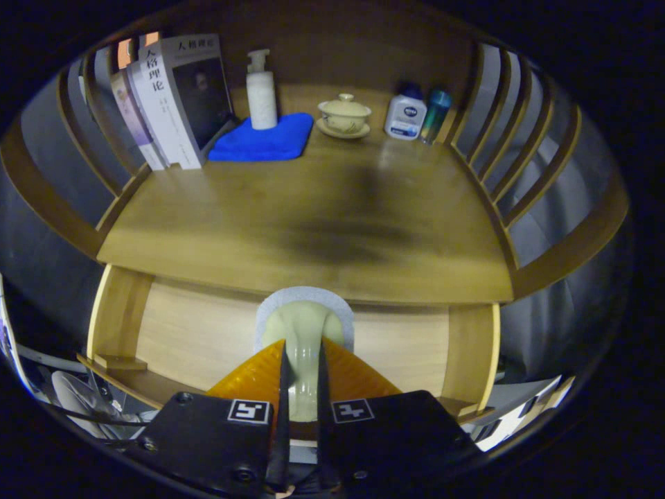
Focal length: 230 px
Say which is nearer to the lens: the blue cloth @ x=265, y=138 or the spot at pixel x=347, y=278.
the spot at pixel x=347, y=278
I'd like to know how much farther the teal bottle @ x=435, y=114 is than the white pump bottle @ x=262, y=90 from where the camera is. Give it in centimetres.
4.9 centimetres
how about the saucer @ x=340, y=135, is it farther than 50 centimetres from the camera
Reply YES or NO.
NO
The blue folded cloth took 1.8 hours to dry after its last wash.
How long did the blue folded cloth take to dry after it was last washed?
The blue folded cloth took 1.8 hours to dry.
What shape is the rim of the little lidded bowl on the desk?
The rim of the lidded bowl is round.
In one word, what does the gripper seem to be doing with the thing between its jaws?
Grasping
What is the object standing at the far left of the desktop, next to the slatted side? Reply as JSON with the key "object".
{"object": "books"}
